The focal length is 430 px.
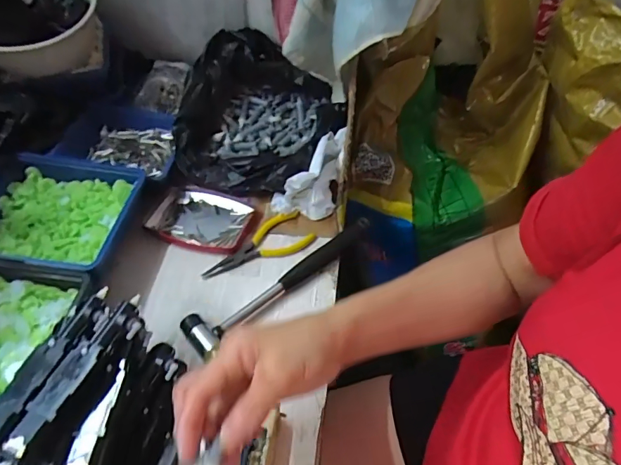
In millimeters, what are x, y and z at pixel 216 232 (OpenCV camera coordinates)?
(-110, 0, 503)

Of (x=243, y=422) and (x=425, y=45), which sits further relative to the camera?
(x=425, y=45)

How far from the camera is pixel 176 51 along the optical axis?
0.683 meters

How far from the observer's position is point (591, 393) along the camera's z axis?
0.224m

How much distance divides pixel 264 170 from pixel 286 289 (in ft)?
0.513

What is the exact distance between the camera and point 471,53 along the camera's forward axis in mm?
782

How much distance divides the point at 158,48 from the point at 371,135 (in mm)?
364

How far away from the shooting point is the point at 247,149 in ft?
1.908

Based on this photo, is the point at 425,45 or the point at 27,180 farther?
the point at 425,45

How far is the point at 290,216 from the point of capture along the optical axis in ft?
1.653

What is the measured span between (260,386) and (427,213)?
1.386ft

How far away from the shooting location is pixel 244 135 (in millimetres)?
585

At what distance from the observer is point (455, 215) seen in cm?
60.7

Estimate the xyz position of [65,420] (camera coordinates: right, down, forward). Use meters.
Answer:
(-0.164, 0.126, 0.286)

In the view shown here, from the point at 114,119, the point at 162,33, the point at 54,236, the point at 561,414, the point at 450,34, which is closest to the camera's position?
the point at 561,414

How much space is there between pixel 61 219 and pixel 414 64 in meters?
0.518

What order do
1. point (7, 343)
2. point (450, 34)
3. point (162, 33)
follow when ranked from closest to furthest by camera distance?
point (7, 343) → point (162, 33) → point (450, 34)

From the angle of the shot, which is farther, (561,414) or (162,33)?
(162,33)

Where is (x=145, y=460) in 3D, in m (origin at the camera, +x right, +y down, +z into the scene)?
(-0.126, 0.174, 0.326)

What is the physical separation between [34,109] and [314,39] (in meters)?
0.342

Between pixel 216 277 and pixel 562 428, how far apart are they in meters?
0.336

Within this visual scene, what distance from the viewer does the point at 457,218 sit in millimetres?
609

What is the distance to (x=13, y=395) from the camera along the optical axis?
0.944 ft
